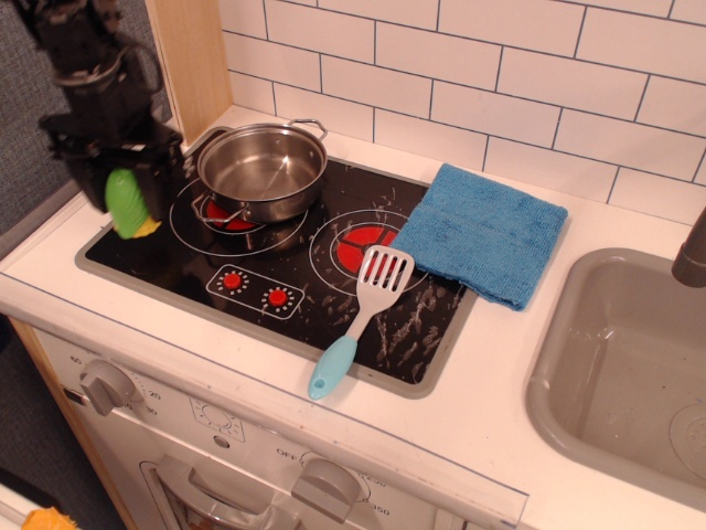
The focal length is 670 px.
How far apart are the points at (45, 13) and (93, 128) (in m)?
0.07
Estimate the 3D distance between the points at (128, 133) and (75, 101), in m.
0.04
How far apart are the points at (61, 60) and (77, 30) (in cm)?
2.2
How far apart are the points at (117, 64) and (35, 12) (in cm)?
5.0
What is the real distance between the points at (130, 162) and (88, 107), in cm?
4.7
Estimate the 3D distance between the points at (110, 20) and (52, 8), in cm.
3.0
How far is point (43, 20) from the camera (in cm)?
36.0
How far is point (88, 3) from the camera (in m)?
0.37
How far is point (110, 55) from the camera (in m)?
0.40
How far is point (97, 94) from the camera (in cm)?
39.1
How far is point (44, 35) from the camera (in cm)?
36.6
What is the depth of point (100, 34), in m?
0.38
